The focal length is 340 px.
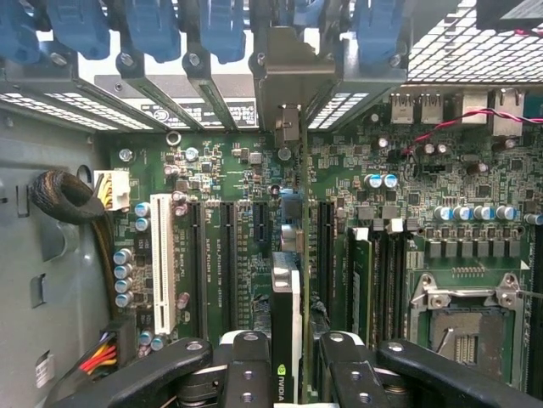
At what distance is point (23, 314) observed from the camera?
0.480ft

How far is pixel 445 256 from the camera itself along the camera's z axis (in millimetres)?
213

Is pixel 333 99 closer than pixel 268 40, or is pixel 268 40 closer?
pixel 268 40

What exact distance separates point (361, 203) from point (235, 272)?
0.092 m

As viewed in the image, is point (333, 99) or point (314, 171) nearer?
point (333, 99)

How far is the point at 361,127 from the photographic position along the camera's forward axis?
210 millimetres

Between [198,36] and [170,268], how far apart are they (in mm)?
150

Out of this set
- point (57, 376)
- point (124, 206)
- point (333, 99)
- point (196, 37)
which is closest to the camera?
point (196, 37)

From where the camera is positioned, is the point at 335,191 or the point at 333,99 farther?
the point at 335,191

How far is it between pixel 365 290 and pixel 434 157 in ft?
0.310

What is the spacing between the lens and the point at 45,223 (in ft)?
0.526

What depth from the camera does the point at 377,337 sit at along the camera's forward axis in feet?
0.715

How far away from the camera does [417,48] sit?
0.125 metres

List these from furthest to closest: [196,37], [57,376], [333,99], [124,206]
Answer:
[124,206] > [57,376] > [333,99] > [196,37]

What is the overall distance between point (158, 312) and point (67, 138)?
0.112m

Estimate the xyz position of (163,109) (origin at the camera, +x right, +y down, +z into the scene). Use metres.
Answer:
(-0.050, -0.045, 0.153)

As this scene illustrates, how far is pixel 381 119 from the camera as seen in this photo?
0.203m

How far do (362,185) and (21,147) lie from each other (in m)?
0.182

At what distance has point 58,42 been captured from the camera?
0.322 ft

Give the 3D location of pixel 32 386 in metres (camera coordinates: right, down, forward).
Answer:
(-0.109, 0.082, 0.152)

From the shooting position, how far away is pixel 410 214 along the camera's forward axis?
215 millimetres

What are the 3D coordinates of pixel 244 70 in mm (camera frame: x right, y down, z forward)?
(-8, -43, 105)

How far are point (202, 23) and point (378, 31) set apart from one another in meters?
0.047
